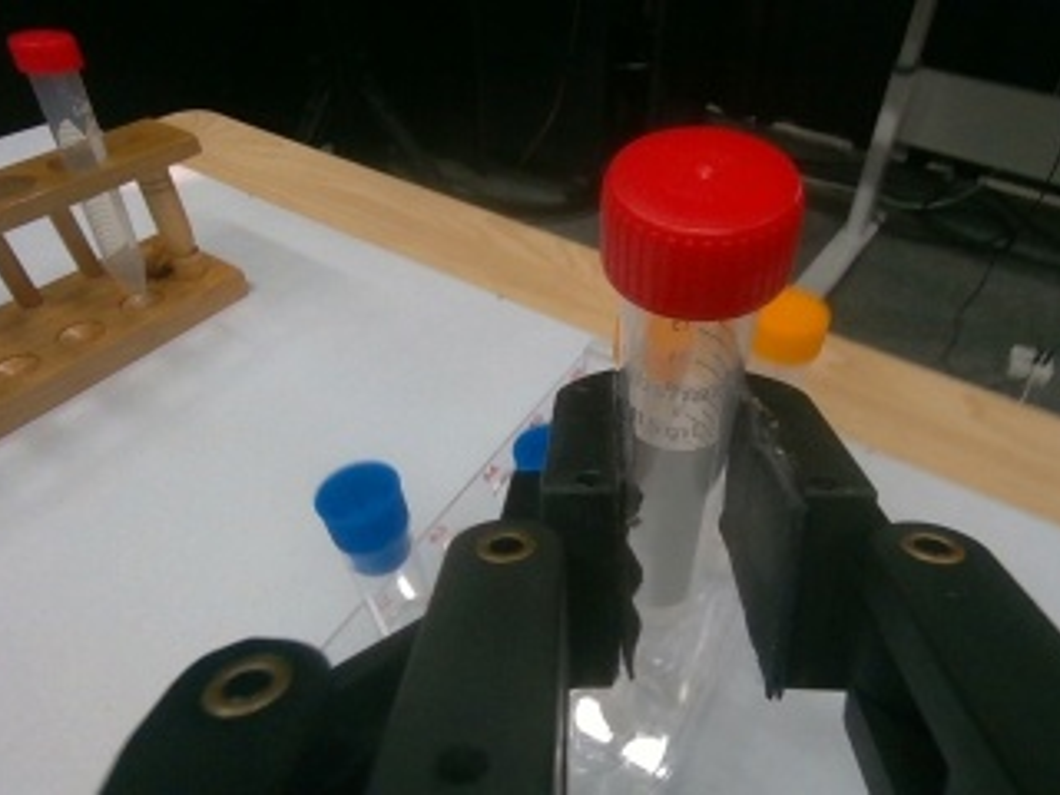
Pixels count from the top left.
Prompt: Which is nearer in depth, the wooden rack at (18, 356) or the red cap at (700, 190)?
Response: The red cap.

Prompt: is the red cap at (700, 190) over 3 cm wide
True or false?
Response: False.

